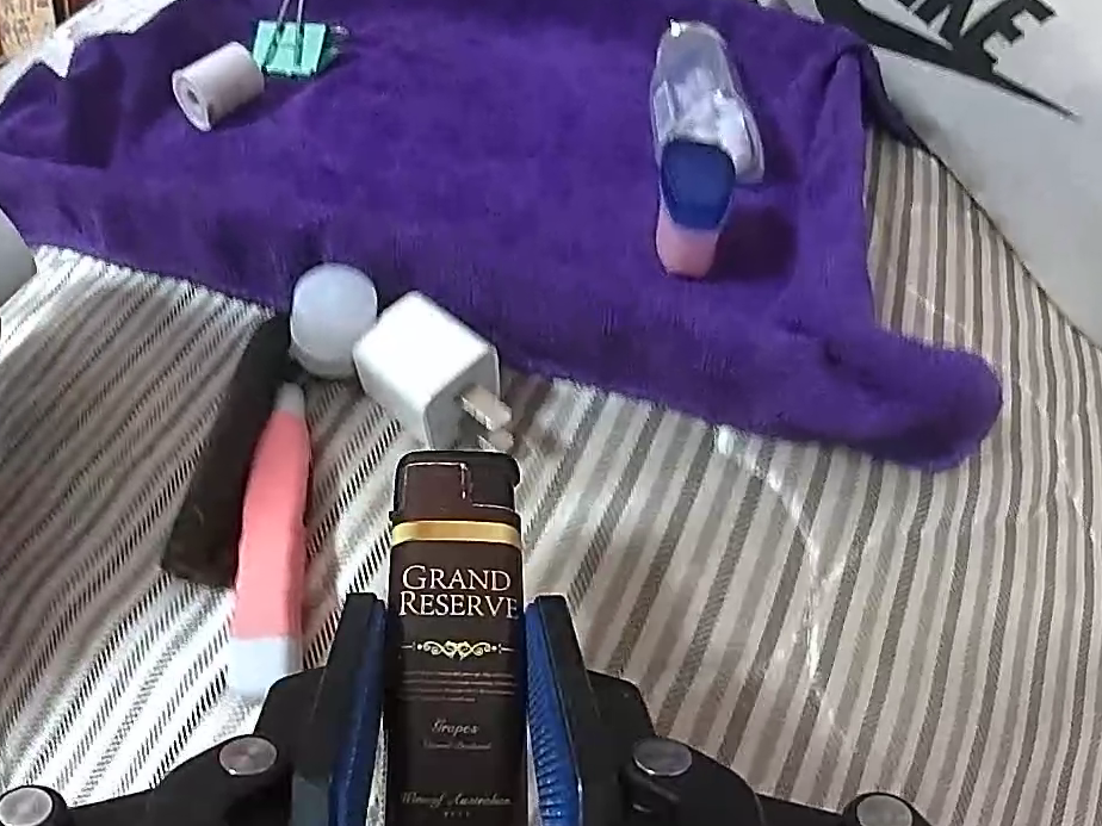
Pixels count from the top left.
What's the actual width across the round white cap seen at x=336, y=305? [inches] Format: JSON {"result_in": 0.9}
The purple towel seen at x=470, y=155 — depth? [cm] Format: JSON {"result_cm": 26.0}
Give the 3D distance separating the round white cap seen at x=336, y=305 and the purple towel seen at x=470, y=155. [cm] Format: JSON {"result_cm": 10.8}
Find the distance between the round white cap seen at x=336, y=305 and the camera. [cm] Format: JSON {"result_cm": 18.7}
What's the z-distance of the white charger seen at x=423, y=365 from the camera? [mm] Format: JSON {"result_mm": 178}
